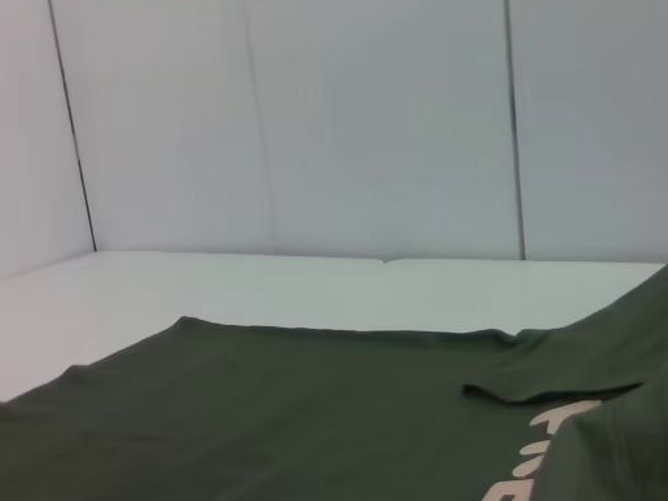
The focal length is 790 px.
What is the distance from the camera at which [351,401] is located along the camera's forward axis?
1.929 feet

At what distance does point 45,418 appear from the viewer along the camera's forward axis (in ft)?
2.106

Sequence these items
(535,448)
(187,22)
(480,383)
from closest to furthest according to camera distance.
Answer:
(535,448), (480,383), (187,22)

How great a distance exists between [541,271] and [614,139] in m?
0.168

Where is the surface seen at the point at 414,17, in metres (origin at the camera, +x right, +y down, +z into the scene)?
(0.100, -0.289, 0.978)

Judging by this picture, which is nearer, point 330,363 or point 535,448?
point 535,448

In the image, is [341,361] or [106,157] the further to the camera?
[106,157]

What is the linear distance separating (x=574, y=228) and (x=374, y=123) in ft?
0.944

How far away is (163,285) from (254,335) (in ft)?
1.062

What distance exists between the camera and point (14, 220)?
120.3 centimetres

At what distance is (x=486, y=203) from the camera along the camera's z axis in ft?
3.249

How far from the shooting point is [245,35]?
111.0cm

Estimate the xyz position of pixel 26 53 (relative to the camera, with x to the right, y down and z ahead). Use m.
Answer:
(-0.472, -0.303, 1.206)

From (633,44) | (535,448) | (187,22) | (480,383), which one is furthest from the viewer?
(187,22)

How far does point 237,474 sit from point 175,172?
0.796 m

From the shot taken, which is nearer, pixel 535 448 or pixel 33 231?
pixel 535 448

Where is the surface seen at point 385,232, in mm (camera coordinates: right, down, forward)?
(70, -25, 1075)

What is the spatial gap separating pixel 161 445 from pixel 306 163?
613 millimetres

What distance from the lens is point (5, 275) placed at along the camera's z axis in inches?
47.09

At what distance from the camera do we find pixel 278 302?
919 millimetres

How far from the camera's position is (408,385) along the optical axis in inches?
23.73

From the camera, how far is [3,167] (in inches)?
46.56

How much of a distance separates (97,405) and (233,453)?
0.176 metres
